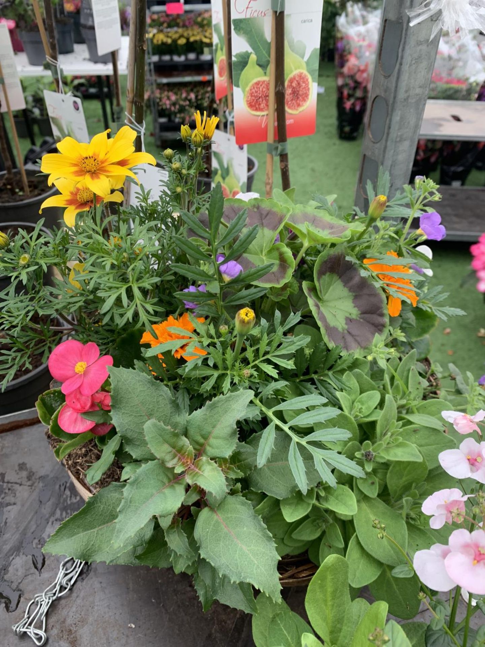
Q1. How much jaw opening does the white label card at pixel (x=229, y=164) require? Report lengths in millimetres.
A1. 48 millimetres

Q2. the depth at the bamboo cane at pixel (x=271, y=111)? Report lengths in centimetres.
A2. 74.8 centimetres

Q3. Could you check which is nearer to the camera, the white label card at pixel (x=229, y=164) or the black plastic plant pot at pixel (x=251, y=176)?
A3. the white label card

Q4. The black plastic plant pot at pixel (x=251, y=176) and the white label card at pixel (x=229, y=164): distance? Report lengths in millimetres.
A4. 449 millimetres

